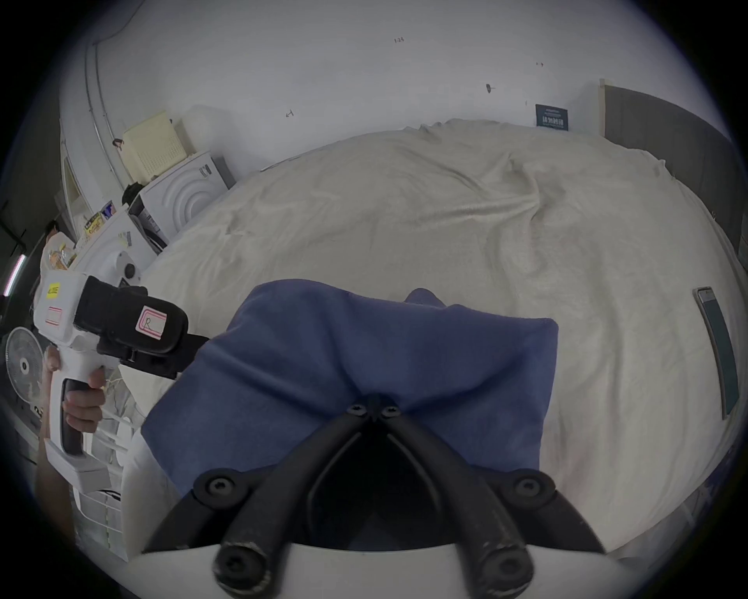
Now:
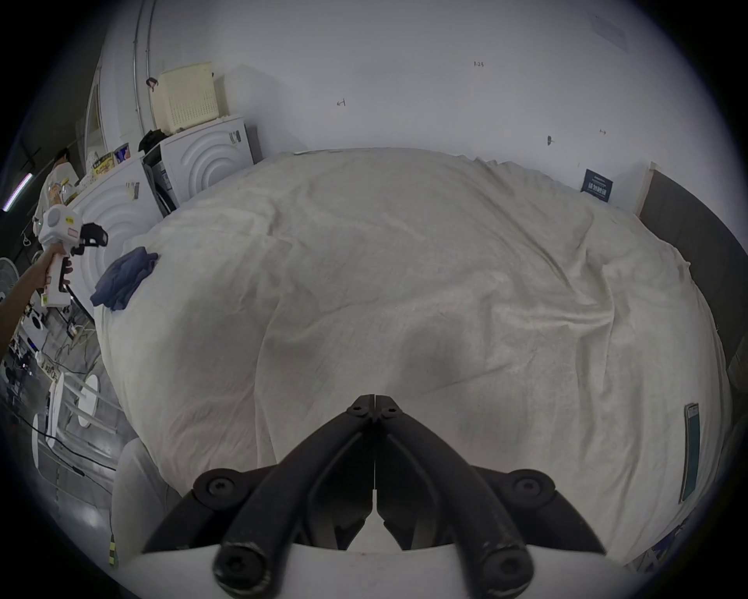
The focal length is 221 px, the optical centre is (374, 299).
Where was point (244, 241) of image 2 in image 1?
[212, 245]
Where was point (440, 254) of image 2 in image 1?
[347, 202]
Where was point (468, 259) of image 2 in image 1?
[371, 199]
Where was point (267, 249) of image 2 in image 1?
[226, 244]
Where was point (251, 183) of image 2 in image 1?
[222, 205]
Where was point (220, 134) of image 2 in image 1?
[191, 171]
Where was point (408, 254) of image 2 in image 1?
[321, 211]
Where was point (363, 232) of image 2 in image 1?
[292, 209]
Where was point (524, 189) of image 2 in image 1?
[457, 135]
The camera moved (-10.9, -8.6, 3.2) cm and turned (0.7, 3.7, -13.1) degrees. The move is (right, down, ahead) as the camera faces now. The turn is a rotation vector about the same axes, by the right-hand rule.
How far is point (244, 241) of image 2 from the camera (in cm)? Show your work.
Match in image 1: (212, 245)
Lens distortion: too large to triangulate
Depth: about 31.9 cm
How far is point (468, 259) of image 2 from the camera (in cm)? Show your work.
Match in image 1: (371, 199)
Lens distortion: too large to triangulate
Depth: about 25.7 cm
